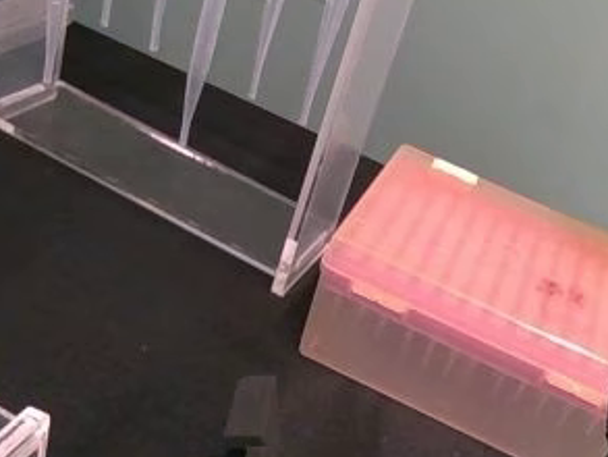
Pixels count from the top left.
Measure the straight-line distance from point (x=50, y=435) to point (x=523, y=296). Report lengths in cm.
15.5 centimetres
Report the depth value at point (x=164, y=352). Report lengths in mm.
292 millimetres
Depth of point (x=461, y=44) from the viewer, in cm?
68.7 centimetres
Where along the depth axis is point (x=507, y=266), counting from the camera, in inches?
11.3 inches
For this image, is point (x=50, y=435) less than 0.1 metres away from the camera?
no
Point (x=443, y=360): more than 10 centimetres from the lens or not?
yes
